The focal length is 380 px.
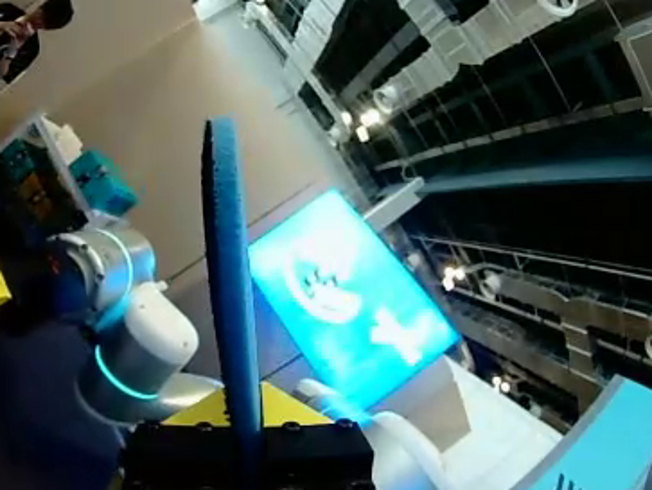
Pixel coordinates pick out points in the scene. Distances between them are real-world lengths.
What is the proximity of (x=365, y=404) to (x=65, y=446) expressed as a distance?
136.4 centimetres

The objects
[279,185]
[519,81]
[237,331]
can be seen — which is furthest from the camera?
[519,81]

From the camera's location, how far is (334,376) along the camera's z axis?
5.651 ft

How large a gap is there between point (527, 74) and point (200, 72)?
3.92m

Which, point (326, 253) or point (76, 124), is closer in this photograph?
point (326, 253)

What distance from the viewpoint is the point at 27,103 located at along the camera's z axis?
6.107 feet

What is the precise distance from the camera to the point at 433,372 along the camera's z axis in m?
2.32

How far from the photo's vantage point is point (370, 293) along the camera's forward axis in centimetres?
181.7

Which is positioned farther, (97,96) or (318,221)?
(97,96)

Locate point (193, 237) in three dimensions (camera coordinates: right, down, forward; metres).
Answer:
(-0.801, -0.043, 2.202)

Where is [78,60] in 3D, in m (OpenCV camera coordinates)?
(-1.601, -1.265, 1.922)

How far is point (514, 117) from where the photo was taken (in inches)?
183.80

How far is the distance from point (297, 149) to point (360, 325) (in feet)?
3.87

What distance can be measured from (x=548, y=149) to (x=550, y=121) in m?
0.41

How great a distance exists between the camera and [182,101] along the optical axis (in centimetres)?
226.0

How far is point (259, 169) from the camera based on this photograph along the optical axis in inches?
90.17

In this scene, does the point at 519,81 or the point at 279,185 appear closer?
the point at 279,185

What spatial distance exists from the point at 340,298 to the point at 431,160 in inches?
216.72

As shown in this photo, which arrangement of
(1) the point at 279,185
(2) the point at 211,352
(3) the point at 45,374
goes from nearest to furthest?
(3) the point at 45,374 < (2) the point at 211,352 < (1) the point at 279,185

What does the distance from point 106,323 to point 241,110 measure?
218.5 cm

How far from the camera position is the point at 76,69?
196.5 cm

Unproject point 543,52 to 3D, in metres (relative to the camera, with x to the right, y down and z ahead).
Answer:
(2.662, -2.159, 3.506)

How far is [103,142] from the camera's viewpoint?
7.036 ft
